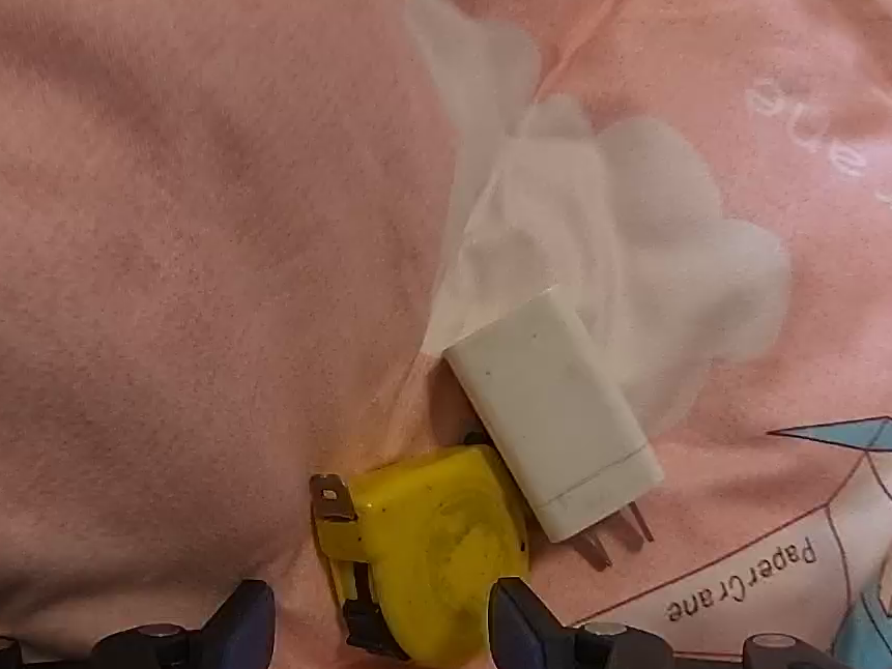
Query: If your eyes travel up the frame, which of the yellow tape measure at pixel (424, 551) or the white plug charger at pixel (547, 416) is the final one they meet?
Result: the white plug charger
Query: If a horizontal line sweeps up the photo from its bottom edge, which would it touch first, the white plug charger at pixel (547, 416) or the yellow tape measure at pixel (424, 551)?
Result: the yellow tape measure
